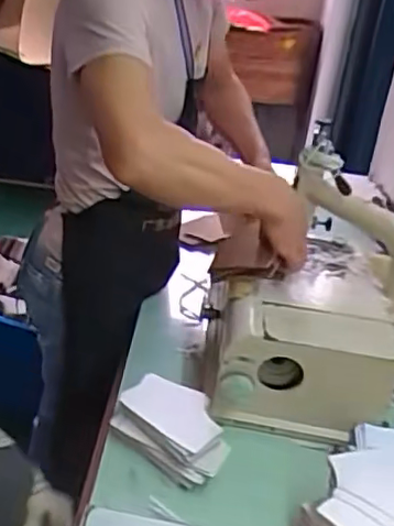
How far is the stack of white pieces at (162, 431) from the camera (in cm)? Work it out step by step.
Endpoints: (123, 390), (218, 472)
True size ≈ 16.2 cm
Size in pixels = sqrt((218 - 123)^2 + (472 - 390)^2) = 125 px
Focal length ≈ 650 px
Distance = focal length * true size / size in pixels = 650 * 16.2 / 125 = 84.2 cm
